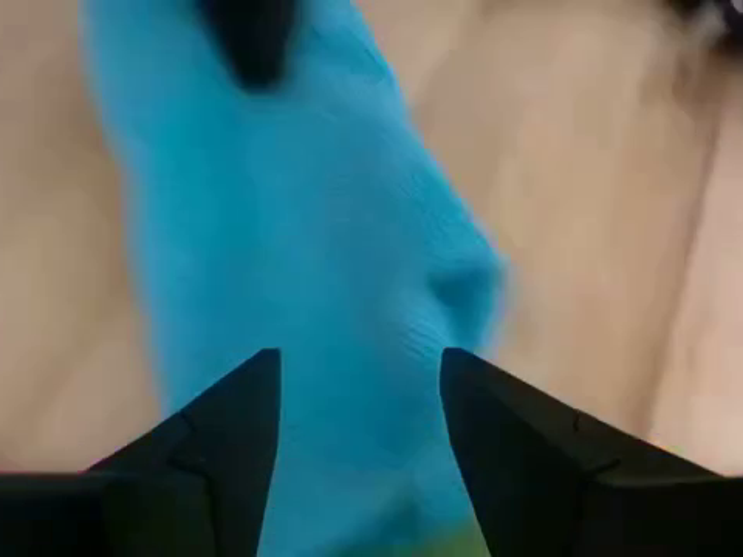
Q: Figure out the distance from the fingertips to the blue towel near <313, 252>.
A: 5.8 centimetres
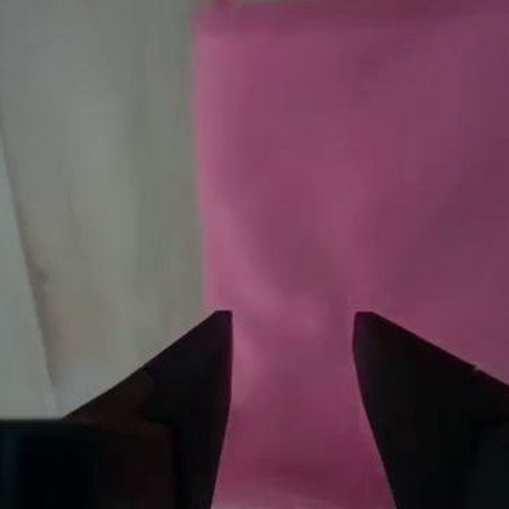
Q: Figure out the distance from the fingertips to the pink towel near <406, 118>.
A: 7.1 centimetres
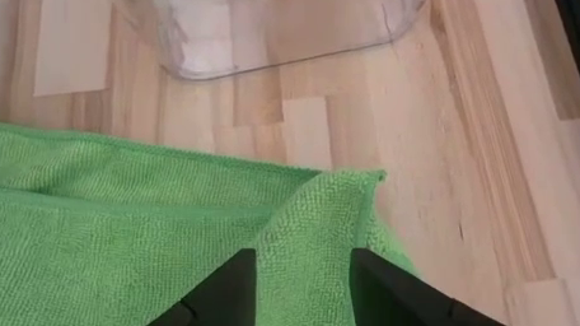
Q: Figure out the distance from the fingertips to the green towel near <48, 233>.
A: 15.9 centimetres
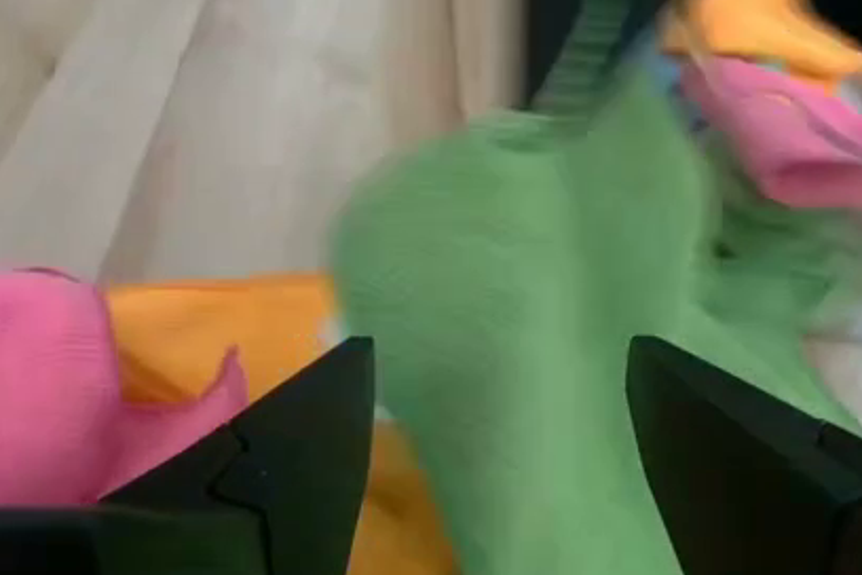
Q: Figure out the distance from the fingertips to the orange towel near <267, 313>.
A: 15.0 centimetres
